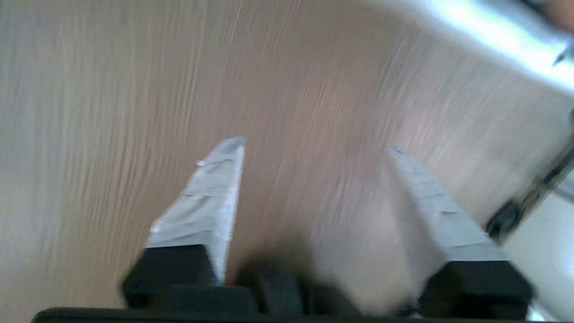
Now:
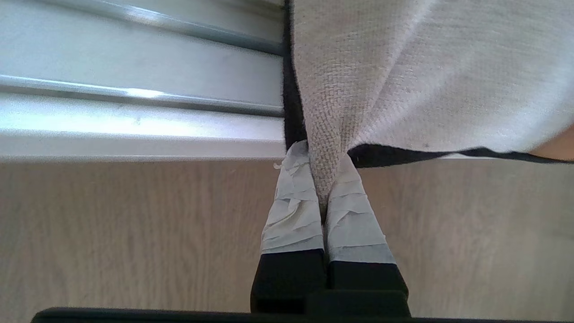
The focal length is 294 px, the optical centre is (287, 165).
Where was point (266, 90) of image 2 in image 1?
out of view
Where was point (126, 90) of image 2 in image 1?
out of view
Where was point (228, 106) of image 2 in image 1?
out of view
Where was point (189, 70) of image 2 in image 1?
out of view
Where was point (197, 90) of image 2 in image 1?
out of view
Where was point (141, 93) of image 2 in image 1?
out of view
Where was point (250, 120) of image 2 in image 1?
out of view
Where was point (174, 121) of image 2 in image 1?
out of view
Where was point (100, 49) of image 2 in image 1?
out of view
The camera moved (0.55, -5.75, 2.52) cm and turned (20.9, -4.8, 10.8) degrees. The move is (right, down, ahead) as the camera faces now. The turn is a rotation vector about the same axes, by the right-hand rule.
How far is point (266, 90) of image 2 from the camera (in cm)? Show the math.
In image 1: out of view, so can't triangulate
Estimated depth ≈ 22.3 cm
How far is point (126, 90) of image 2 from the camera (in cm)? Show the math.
In image 1: out of view, so can't triangulate
Estimated depth ≈ 17.5 cm
